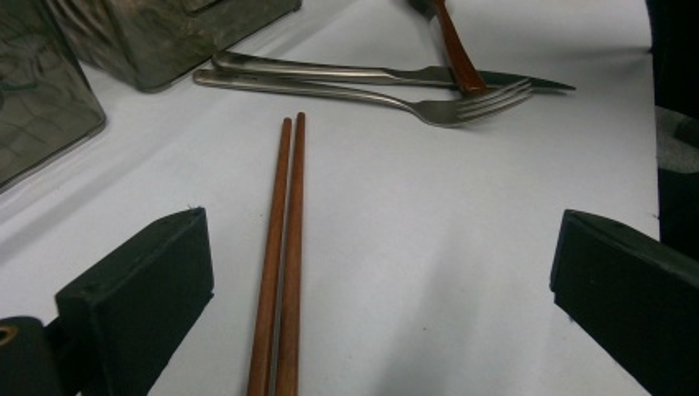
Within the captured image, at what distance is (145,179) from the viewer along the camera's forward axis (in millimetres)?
162

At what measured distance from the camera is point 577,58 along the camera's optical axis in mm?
275

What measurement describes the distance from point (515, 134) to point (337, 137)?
0.10m

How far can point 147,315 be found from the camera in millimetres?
65

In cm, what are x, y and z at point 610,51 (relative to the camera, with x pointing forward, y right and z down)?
(28.7, 21.1, -11.8)

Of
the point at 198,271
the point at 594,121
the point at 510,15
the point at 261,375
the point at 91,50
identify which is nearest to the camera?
the point at 198,271

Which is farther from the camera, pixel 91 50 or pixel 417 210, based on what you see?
pixel 91 50

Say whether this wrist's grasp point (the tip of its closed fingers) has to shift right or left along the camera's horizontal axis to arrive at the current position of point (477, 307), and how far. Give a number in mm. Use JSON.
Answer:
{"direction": "right", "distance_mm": 40}

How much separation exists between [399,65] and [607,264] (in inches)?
7.97

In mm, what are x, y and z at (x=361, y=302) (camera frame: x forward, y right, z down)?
(136, 5, 40)

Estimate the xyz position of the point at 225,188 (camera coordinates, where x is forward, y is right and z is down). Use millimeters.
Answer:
(163, -57, -4)

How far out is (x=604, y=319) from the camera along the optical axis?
0.231ft

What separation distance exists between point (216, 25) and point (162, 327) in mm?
197

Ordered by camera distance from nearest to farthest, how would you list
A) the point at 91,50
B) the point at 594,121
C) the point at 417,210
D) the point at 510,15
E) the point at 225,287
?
the point at 225,287, the point at 417,210, the point at 91,50, the point at 594,121, the point at 510,15

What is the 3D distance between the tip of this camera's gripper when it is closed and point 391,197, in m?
0.06

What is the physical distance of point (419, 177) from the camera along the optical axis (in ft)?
0.59

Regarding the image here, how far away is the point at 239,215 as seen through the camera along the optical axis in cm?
15.5

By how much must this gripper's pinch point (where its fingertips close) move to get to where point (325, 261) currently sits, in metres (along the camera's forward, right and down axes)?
(0.032, -0.019, 0.018)

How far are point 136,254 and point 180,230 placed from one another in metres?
0.01

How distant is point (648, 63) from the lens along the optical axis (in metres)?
0.28

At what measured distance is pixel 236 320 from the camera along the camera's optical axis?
0.418 ft

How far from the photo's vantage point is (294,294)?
132 mm

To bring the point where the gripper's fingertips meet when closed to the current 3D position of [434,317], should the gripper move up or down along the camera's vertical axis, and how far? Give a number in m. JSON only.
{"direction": "down", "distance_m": 0.038}

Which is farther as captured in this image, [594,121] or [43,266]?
[594,121]

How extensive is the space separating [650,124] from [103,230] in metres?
0.31

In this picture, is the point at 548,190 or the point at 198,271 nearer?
the point at 198,271

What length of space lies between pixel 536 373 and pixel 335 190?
0.352 feet
